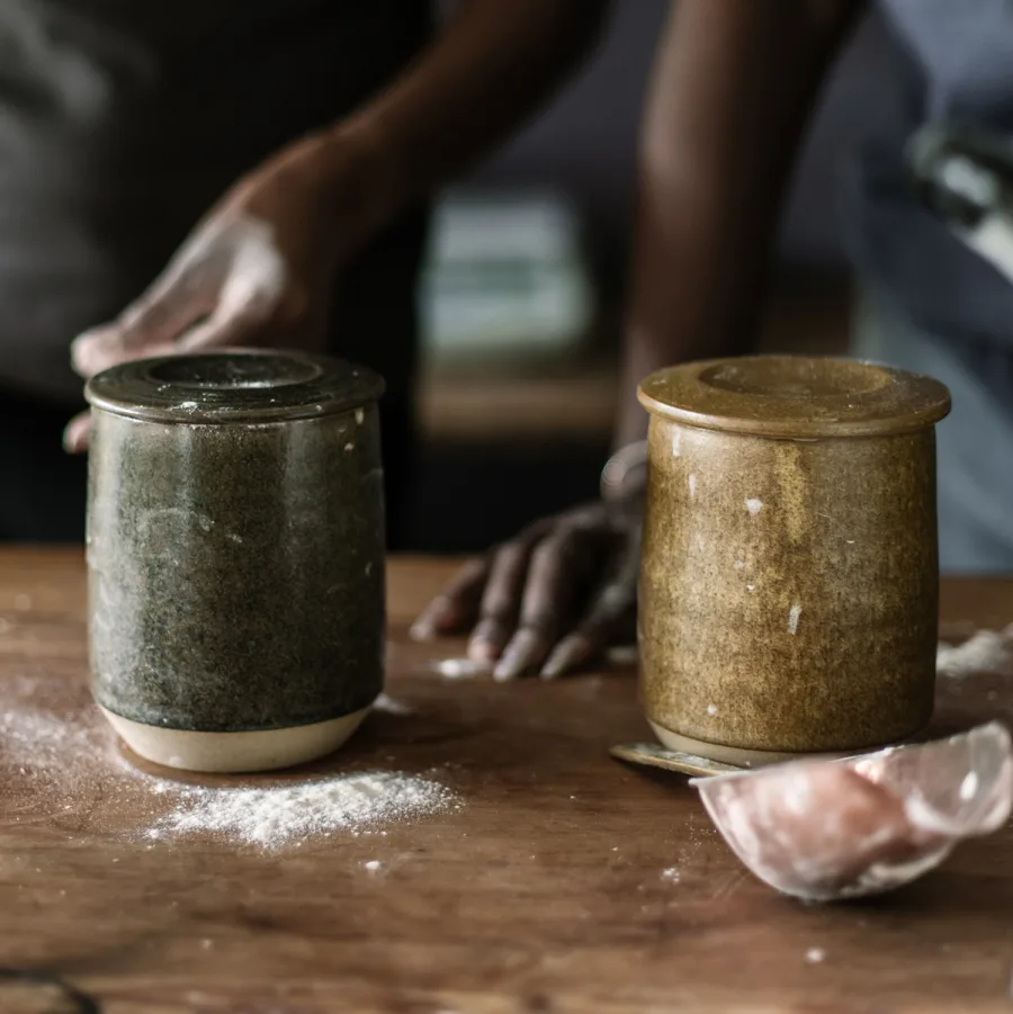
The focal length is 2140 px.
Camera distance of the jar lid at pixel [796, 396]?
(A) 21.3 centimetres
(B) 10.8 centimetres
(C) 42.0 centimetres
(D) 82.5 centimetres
D
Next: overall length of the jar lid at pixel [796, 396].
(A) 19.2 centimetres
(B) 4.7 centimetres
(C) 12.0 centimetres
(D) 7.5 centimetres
C
